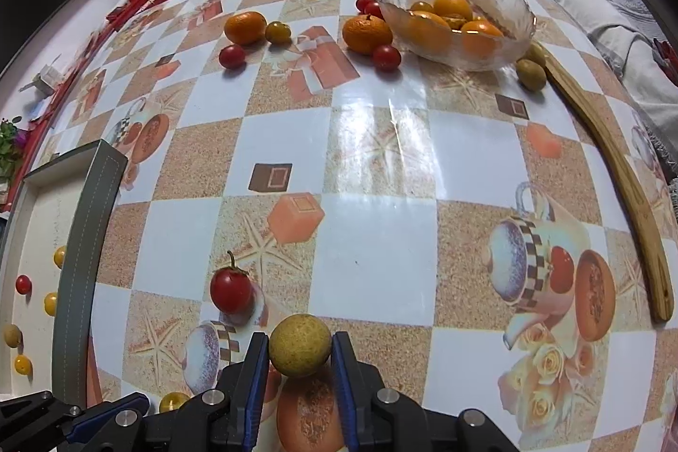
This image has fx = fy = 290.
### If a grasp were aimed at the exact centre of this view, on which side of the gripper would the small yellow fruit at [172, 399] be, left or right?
Left

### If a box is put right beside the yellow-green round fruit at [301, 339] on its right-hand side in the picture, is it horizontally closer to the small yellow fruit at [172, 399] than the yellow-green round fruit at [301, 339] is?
No

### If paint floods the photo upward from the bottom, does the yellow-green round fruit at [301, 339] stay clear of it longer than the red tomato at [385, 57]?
No

